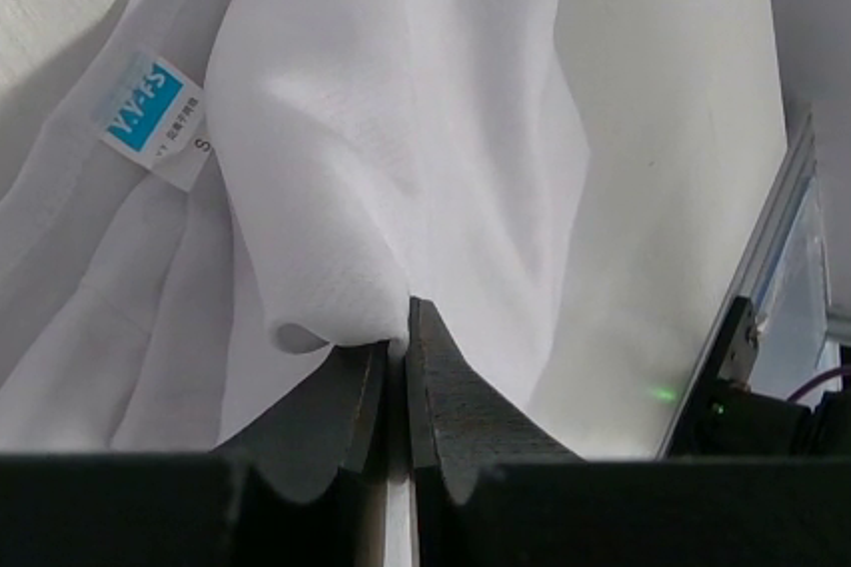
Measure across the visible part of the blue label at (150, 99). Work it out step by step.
Real span ~ 2.1 cm
Endpoints: (122, 142), (168, 73)
Span in pixels = sqrt((168 - 122)**2 + (142 - 73)**2) = 83 px
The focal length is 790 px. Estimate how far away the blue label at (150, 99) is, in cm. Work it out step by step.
Distance = focal length * real span / span in pixels = 790 * 2.1 / 83 = 20.0 cm
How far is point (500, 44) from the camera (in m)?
0.27
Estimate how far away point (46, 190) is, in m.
0.17
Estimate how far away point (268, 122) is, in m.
0.16
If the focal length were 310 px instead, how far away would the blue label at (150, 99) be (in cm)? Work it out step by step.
Distance = focal length * real span / span in pixels = 310 * 2.1 / 83 = 7.8 cm
